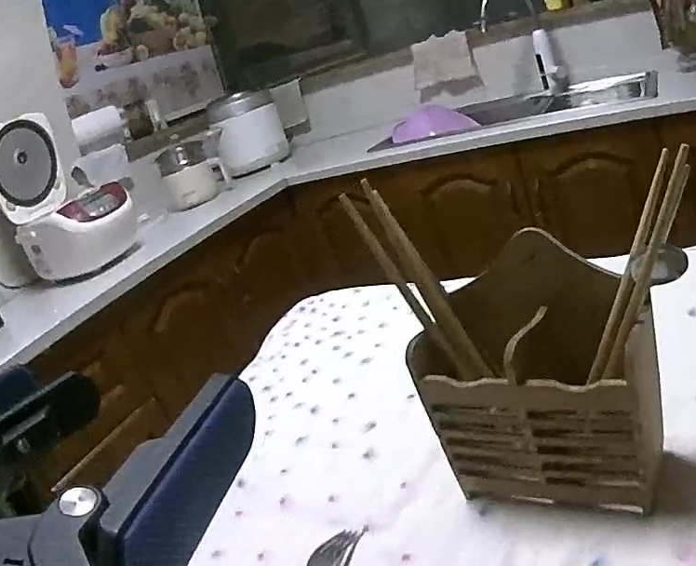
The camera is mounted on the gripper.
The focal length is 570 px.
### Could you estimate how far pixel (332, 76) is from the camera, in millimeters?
2122

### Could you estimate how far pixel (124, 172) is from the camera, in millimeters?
1846

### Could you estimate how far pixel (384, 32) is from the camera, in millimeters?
2094

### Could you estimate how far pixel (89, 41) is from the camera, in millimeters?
1874

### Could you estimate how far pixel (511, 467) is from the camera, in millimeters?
367

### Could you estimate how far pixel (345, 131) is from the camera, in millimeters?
2184

